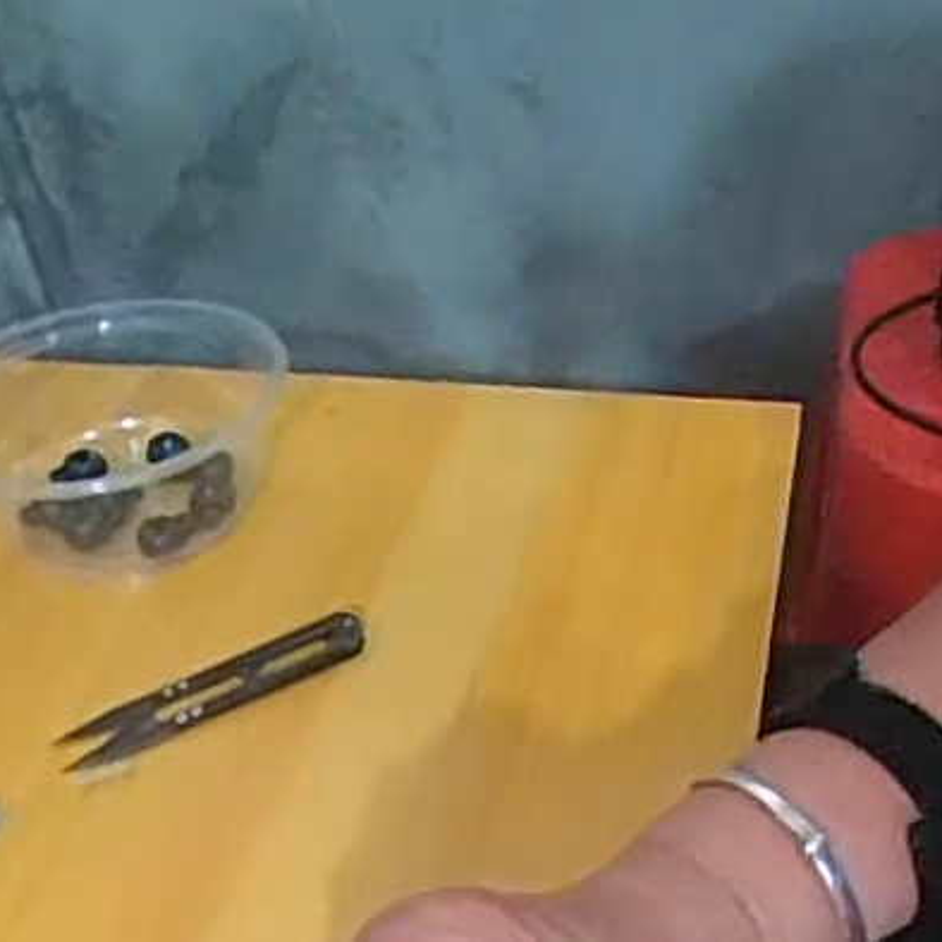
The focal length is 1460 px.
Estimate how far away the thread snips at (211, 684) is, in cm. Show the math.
Edge pixels: (62, 771), (367, 636)
Actual span: about 11.0 cm
Apparent span = sqrt((367 - 62)^2 + (771 - 636)^2) = 334 px
Distance from the camera = focal length * actual span / apparent span = 1460 * 11.0 / 334 = 48.1 cm
